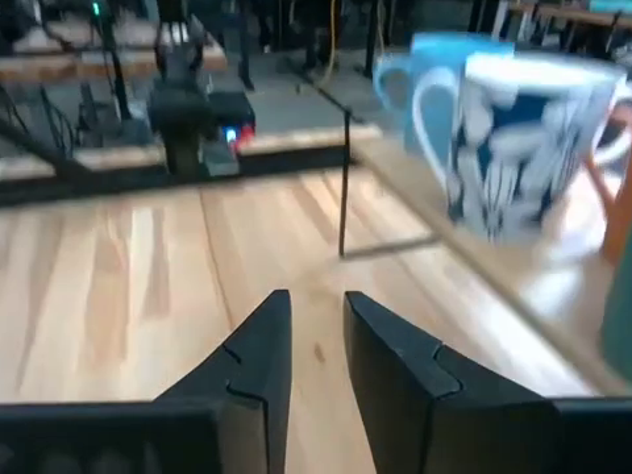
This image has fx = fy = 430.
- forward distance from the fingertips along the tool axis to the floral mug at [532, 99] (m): 0.17
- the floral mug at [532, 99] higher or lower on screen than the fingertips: higher
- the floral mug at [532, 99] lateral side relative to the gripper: right
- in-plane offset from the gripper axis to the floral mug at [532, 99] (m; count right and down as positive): 0.14, -0.04
